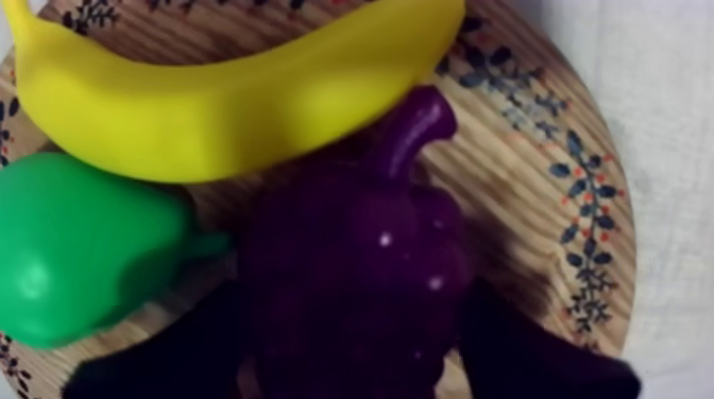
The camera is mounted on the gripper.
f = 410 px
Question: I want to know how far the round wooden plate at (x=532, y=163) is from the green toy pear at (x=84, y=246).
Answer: 5.3 inches

